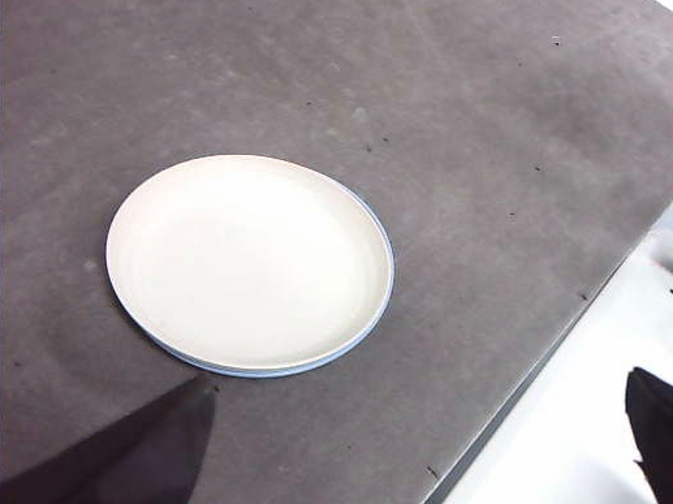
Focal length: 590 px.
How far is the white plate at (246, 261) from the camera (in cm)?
43.7
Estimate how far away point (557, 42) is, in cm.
80.5
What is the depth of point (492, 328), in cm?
49.1
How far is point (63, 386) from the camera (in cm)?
38.1
